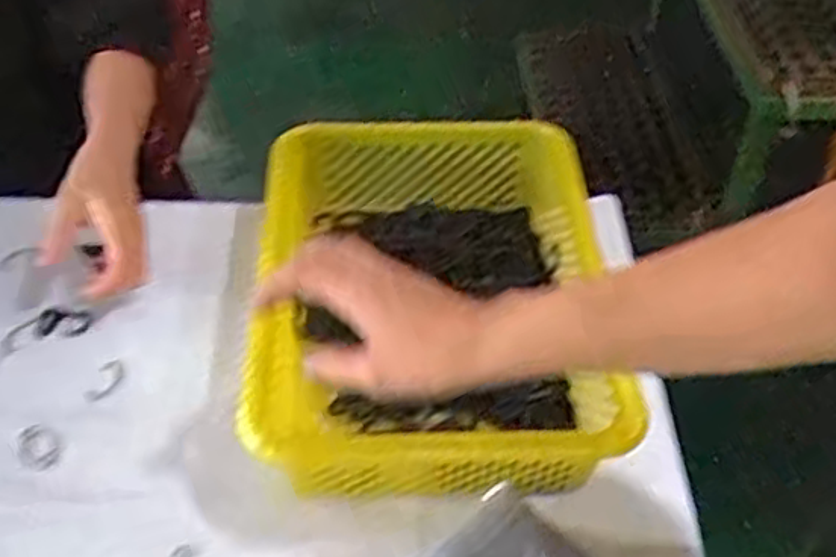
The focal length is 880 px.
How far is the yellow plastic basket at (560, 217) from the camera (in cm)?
67.3
